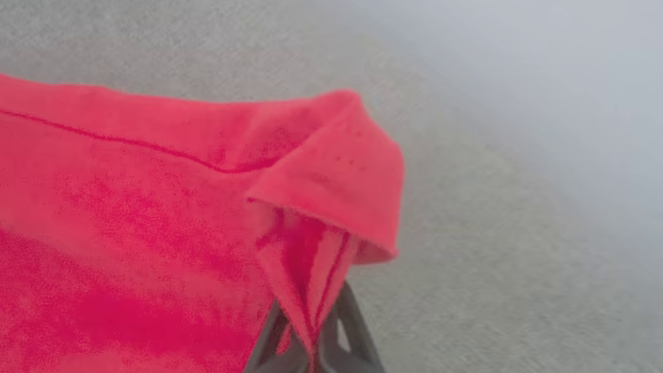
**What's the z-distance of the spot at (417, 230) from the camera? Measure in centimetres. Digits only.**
24.2

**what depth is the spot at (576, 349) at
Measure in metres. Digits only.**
0.233

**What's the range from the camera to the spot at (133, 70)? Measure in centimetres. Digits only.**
25.6

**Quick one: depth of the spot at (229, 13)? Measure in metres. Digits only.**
0.278

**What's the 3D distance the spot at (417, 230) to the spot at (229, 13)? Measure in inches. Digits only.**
6.5

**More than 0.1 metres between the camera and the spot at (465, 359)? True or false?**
True

